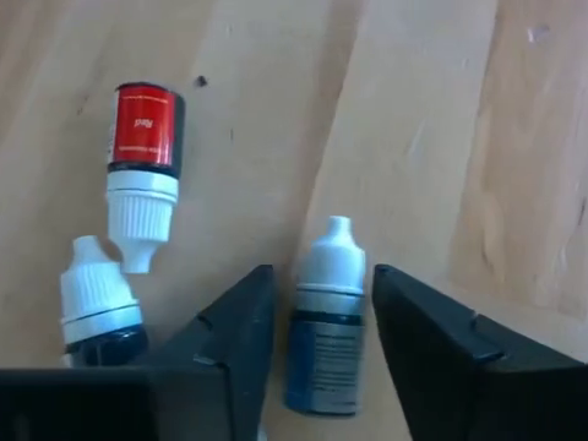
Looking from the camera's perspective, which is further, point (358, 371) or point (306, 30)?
point (306, 30)

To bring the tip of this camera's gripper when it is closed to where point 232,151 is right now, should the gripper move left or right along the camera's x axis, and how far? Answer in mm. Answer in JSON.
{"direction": "left", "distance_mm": 29}

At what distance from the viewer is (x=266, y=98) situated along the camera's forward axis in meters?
0.121

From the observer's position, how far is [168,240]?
0.365 feet

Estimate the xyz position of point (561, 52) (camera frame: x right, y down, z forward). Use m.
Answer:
(0.089, -0.056, 0.132)

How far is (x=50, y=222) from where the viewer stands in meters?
0.110

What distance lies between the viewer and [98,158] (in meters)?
0.114

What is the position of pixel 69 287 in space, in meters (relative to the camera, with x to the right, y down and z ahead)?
(-0.054, 0.016, 0.096)

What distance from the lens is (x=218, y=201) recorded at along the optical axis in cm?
11.4

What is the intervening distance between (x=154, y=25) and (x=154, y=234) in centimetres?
6.8

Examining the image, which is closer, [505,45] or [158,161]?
[158,161]

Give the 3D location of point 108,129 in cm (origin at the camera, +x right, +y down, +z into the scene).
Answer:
(-5.4, -2.7, 11.6)

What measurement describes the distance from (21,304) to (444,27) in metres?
0.151

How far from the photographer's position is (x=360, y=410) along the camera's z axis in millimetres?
106

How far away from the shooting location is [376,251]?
11.4 cm

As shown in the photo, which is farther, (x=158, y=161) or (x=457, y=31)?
(x=457, y=31)

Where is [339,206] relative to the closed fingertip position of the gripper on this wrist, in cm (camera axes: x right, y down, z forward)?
(0.3, -2.3, 0.7)

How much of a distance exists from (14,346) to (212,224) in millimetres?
60

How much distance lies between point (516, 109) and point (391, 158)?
45mm

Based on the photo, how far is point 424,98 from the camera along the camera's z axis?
12.5cm

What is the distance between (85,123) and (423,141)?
101mm

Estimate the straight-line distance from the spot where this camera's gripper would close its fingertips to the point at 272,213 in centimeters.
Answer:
2.7

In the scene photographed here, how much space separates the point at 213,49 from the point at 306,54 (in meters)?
0.029

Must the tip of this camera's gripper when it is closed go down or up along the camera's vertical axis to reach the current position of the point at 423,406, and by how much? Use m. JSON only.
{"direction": "down", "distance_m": 0.018}

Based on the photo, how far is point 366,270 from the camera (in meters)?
0.113
